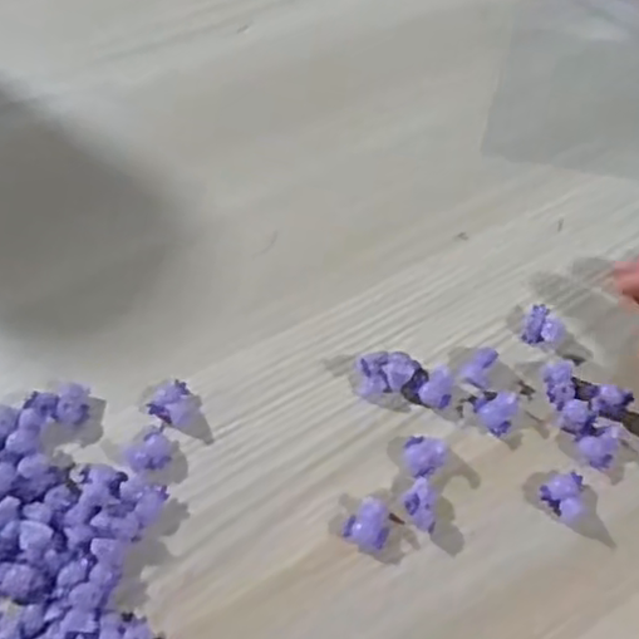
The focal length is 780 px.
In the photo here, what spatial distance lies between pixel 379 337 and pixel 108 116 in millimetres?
215

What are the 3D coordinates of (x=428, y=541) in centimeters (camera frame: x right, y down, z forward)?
(4.8, 9.4, 33.6)

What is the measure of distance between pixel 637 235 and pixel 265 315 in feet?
0.646

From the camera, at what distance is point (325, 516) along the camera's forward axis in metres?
0.348

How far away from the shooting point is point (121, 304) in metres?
0.418

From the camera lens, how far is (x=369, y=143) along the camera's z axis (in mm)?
438

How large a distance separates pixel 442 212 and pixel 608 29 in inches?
6.76

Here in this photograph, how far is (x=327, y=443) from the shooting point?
14.36 inches

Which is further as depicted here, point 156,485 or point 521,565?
point 156,485

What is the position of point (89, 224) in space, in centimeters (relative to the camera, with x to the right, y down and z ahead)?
(-12.3, -5.3, 44.1)

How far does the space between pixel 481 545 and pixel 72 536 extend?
17.0 cm

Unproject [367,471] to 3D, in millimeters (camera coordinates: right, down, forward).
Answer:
(23, 67, 355)

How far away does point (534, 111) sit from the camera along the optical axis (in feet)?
1.427

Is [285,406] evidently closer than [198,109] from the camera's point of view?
Yes

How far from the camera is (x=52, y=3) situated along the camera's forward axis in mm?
511

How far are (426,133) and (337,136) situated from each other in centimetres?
5.1

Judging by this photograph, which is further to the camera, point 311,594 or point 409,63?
point 409,63

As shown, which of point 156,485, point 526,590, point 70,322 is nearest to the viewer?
point 526,590

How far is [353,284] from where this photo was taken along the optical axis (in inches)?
15.75

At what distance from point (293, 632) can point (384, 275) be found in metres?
0.169

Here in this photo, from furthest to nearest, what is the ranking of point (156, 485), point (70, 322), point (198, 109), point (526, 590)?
point (198, 109), point (70, 322), point (156, 485), point (526, 590)

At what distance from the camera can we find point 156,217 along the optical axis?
0.434 m

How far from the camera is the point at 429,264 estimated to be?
0.399 m
